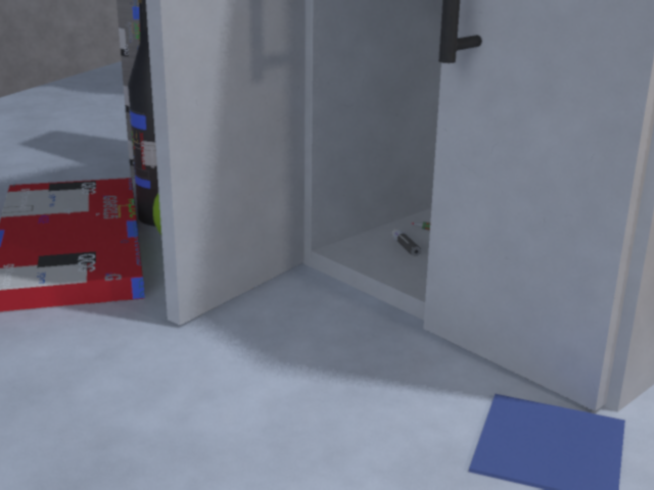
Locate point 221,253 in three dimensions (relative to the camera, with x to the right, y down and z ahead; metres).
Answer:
(-0.084, 0.007, 0.691)

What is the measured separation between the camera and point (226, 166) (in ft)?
2.20

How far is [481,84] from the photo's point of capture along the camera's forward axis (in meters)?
0.57

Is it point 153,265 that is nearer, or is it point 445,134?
point 445,134

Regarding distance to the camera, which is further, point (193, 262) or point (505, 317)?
point (193, 262)

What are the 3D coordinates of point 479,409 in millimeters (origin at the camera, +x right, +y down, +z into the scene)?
(103, 111, 578)

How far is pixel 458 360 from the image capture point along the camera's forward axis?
0.64m

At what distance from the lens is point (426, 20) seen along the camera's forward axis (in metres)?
0.79

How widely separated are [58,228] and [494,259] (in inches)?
16.41

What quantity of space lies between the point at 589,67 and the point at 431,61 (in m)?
0.32

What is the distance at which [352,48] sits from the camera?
73.4 centimetres

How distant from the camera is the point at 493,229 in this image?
0.60m

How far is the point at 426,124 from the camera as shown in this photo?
2.737 feet

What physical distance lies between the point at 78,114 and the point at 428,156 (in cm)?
60.9

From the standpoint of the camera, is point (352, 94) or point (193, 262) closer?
point (193, 262)

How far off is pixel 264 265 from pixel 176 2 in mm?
243

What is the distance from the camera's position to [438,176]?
62.0 centimetres
